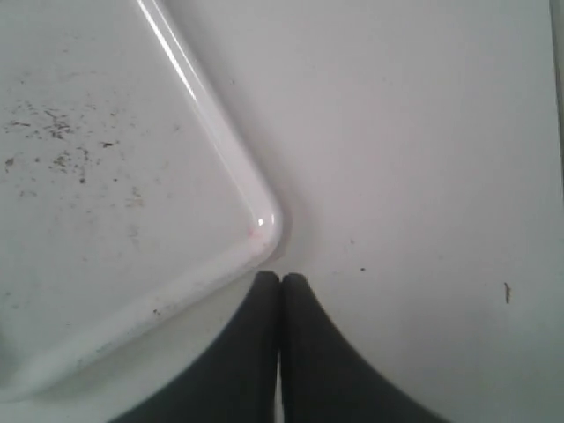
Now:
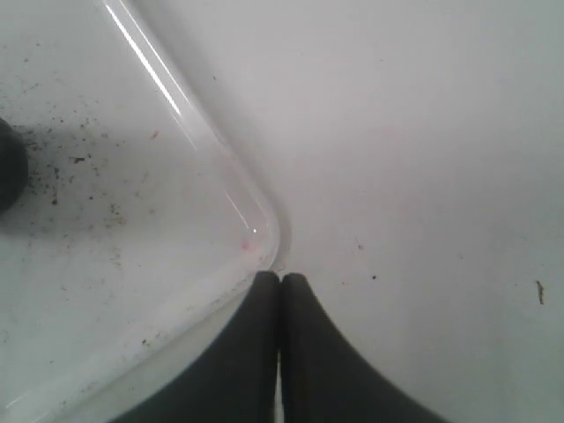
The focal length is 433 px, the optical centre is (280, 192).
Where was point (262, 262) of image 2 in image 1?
[265, 248]
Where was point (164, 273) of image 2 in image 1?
[176, 252]
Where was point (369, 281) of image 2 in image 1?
[359, 273]
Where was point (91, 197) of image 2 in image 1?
[115, 179]
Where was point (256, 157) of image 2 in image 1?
[266, 155]
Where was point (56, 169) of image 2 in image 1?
[86, 151]
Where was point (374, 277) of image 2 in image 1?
[362, 269]
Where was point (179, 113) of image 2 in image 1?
[200, 110]
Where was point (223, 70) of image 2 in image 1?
[242, 75]
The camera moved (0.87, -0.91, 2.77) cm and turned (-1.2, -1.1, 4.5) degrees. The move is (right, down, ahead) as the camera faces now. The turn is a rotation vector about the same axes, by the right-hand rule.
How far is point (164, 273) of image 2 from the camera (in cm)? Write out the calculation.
Same point in image 1: (176, 252)
Lens distortion: small
Corrected for the turn = (176, 252) rotated by (1.2, 1.1, -4.5) degrees = (190, 250)
Disparity in x = 190 - 164 = 26 px
Pixels from centre = 190 - 280 = -90 px
Depth = (focal length · move right - pixels from centre · move ahead) / disparity = (433 · 0.87 - (-90) · 2.77) / 26 = (376.71 - (-249.3)) / 26 = 626.01 / 26 = 24.1 cm
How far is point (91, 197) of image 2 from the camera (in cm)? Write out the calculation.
Same point in image 1: (115, 179)
Lens distortion: small
Corrected for the turn = (115, 179) rotated by (1.2, 1.1, -4.5) degrees = (123, 183)
Disparity in x = 123 - 91 = 32 px
Pixels from centre = 123 - 280 = -157 px
Depth = (focal length · move right - pixels from centre · move ahead) / disparity = (433 · 0.87 - (-157) · 2.77) / 32 = (376.71 - (-434.89)) / 32 = 811.6 / 32 = 25.4 cm
